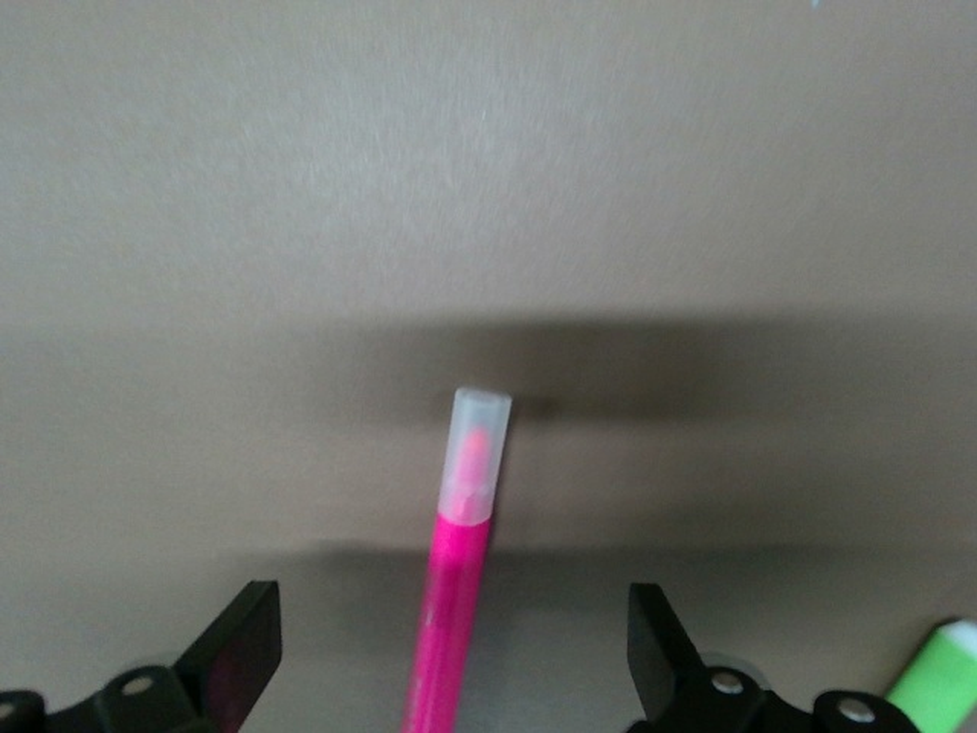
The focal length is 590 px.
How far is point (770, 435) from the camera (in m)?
0.165
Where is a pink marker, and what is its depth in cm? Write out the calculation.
Position in the image: (454, 610)
Endpoints: (429, 559), (483, 568)
Apparent size = √((483 − 429)² + (568 − 559)²) = 55 px
Actual size ≈ 1.6 cm
Depth = focal length × actual size / apparent size = 590 × 1.6 / 55 = 17.2 cm
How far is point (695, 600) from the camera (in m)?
0.176
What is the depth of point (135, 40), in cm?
15.2
